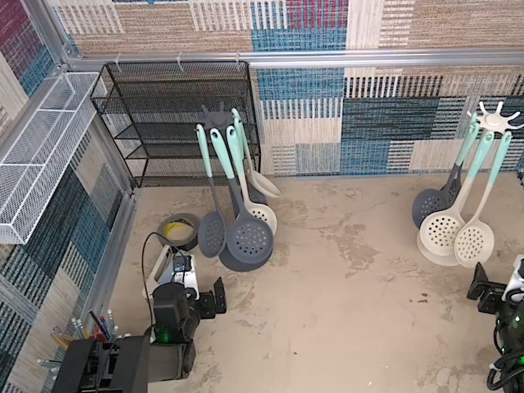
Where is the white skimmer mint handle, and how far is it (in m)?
(265, 185), 1.065 m
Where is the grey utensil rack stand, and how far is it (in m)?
(218, 120), 0.762 m
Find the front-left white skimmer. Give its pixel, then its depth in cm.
(261, 216), 95.5 cm
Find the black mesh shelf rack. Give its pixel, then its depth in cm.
(153, 108), 108.2 cm
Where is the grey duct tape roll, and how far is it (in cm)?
(187, 247), 106.9 cm
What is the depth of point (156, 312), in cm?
71.5
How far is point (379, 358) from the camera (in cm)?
88.4
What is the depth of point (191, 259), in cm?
84.3
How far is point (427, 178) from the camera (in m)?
1.24
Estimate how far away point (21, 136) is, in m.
0.77
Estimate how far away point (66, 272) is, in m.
0.96
